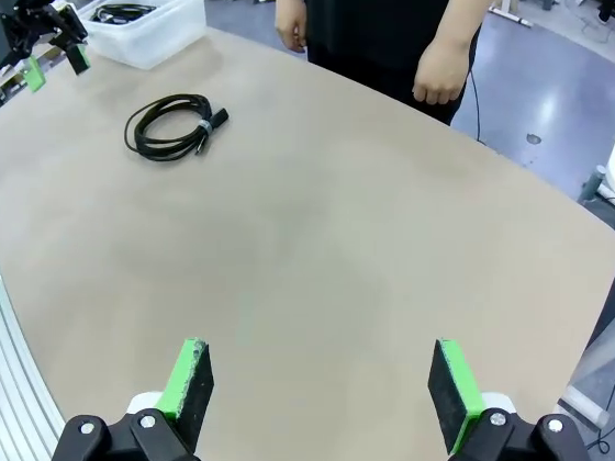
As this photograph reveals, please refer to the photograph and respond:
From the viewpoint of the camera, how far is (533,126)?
5.751ft

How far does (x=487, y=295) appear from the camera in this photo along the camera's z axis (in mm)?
372

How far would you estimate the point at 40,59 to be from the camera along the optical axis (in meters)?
1.388

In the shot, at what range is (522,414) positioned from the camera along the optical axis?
298 millimetres

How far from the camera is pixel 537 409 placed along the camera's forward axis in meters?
0.299

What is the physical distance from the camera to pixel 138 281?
0.425 meters

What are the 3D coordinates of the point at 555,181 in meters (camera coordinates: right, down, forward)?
(1.125, -0.235, 1.557)

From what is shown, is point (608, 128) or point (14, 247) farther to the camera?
point (608, 128)

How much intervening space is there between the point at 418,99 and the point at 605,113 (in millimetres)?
1933

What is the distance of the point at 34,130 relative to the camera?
65.6cm

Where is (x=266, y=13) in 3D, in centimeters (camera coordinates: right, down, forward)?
(-32.2, -171.2, 280.1)

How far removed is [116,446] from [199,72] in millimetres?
694

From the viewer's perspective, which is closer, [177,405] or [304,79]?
[177,405]

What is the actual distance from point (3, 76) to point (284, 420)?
1.866m

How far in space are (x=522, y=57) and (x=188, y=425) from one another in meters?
2.725

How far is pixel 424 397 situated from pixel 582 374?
918mm

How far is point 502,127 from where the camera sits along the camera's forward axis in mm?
1759

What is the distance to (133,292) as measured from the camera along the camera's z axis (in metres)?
0.418

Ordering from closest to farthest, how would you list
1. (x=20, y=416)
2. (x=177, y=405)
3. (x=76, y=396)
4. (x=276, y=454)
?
(x=177, y=405) < (x=276, y=454) < (x=76, y=396) < (x=20, y=416)

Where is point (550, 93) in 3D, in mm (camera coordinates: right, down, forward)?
(1394, -804, 1896)

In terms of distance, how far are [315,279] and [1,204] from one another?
0.565 meters

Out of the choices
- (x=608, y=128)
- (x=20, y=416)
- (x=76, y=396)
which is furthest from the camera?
(x=608, y=128)

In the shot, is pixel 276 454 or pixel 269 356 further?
pixel 269 356
